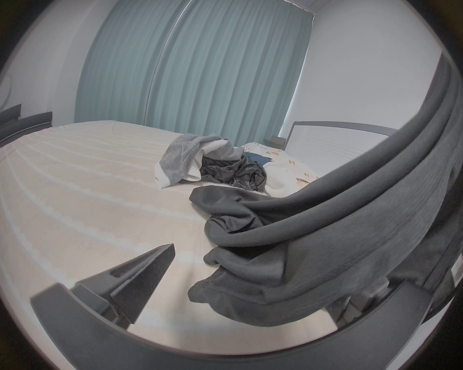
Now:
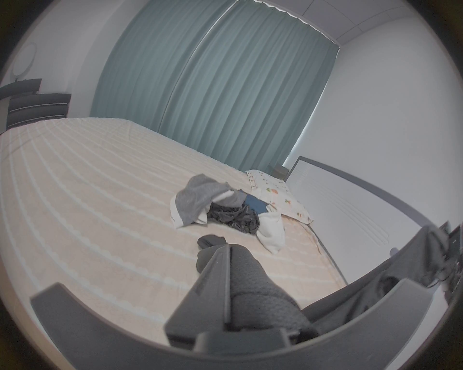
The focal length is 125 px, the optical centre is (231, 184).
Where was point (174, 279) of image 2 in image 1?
[154, 244]
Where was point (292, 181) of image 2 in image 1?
[292, 147]
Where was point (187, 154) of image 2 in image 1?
[175, 136]
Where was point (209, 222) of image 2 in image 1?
[204, 180]
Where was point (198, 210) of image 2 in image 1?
[186, 162]
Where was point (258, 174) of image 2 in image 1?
[254, 145]
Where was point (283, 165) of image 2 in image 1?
[279, 135]
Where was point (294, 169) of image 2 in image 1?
[291, 136]
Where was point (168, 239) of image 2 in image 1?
[150, 198]
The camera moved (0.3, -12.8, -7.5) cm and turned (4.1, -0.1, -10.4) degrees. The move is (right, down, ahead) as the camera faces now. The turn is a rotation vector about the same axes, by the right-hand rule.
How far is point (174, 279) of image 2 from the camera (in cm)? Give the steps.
Same point in image 1: (154, 244)
Lens distortion: too large to triangulate
Depth ≈ 20.9 cm
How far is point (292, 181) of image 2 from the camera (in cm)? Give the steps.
Same point in image 1: (292, 147)
Lens distortion: too large to triangulate
Depth ≈ 118.2 cm
